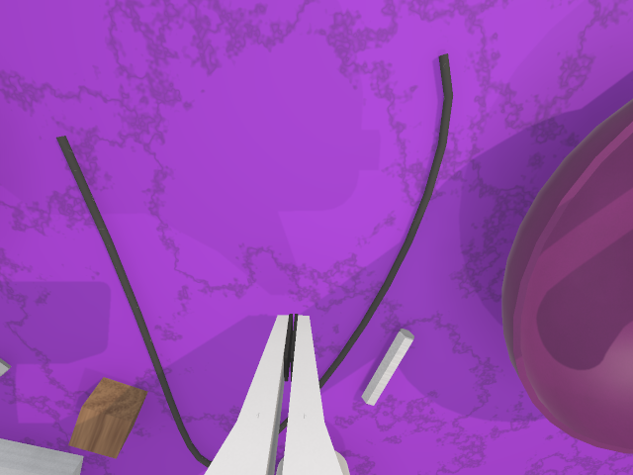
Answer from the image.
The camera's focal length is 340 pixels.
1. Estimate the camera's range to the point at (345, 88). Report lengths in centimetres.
approx. 14.4cm
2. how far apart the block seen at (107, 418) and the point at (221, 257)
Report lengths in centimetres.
approx. 10.6cm
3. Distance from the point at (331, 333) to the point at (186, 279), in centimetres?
approx. 8.3cm
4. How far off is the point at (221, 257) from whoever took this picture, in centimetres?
approx. 17.0cm
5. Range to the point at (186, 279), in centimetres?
approx. 17.4cm
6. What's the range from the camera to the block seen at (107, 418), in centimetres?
approx. 17.9cm
